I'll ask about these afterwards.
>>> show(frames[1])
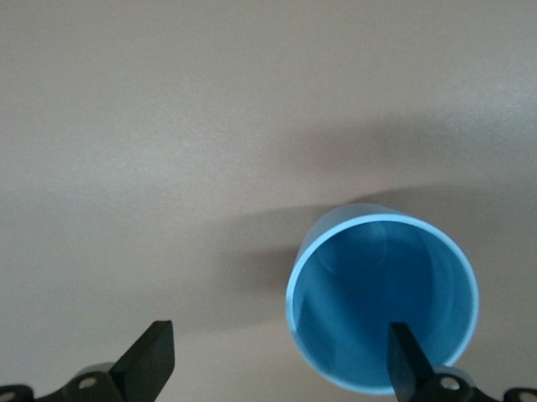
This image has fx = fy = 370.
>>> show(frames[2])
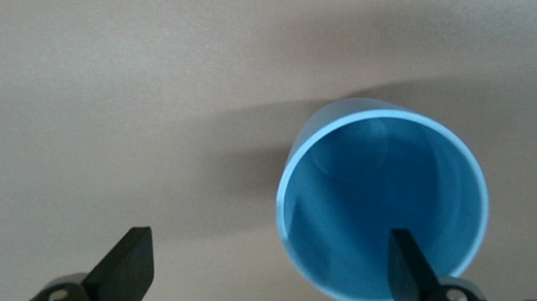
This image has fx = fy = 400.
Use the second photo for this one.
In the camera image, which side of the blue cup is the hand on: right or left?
left
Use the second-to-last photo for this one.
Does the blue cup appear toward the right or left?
right
